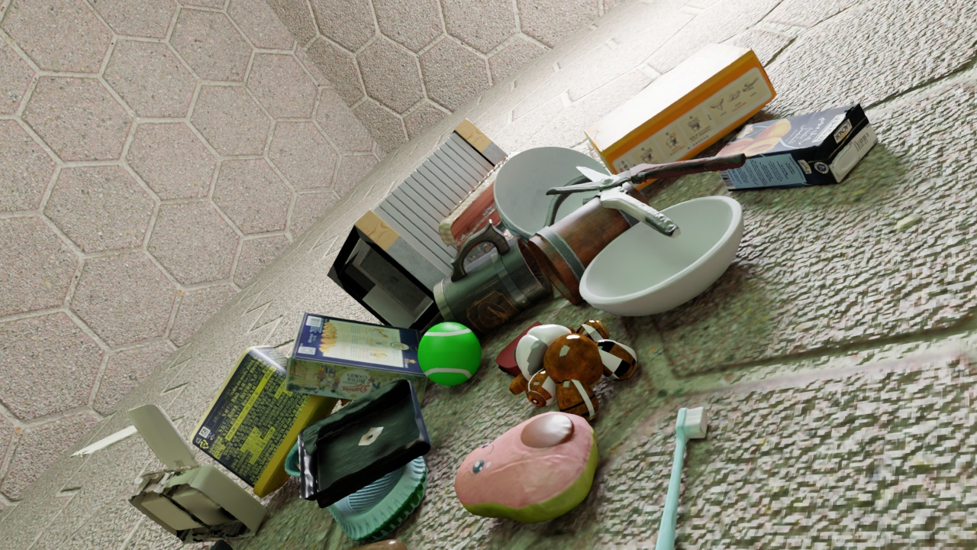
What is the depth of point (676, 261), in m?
0.58
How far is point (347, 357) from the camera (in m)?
0.77
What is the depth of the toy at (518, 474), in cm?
48.0
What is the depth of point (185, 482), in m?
0.73
